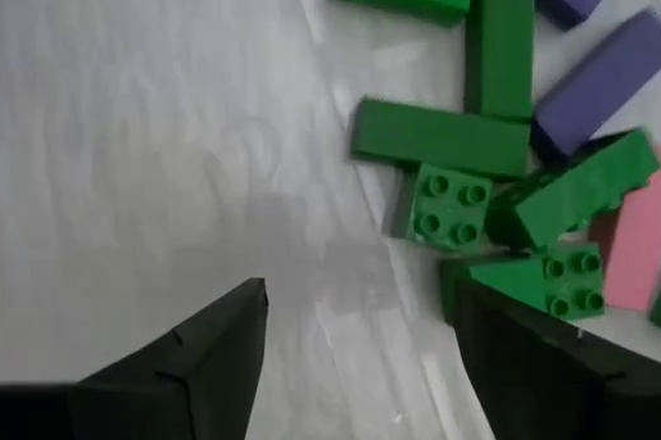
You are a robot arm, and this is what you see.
* **the small green square block at pixel 451,204 span across:** 0.033 metres
